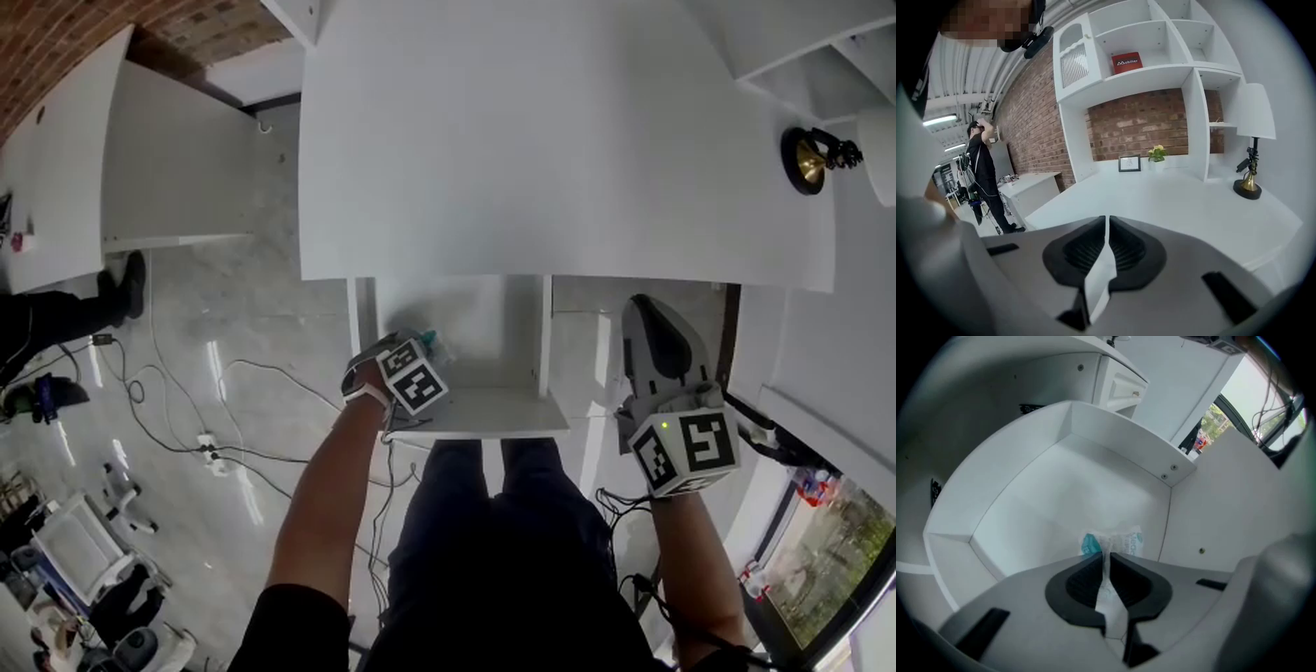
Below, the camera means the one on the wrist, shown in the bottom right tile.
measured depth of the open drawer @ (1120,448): 186 millimetres
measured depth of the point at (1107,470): 180 millimetres
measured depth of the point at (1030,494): 133 millimetres
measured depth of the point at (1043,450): 158 millimetres
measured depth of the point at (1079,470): 167 millimetres
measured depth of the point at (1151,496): 182 millimetres
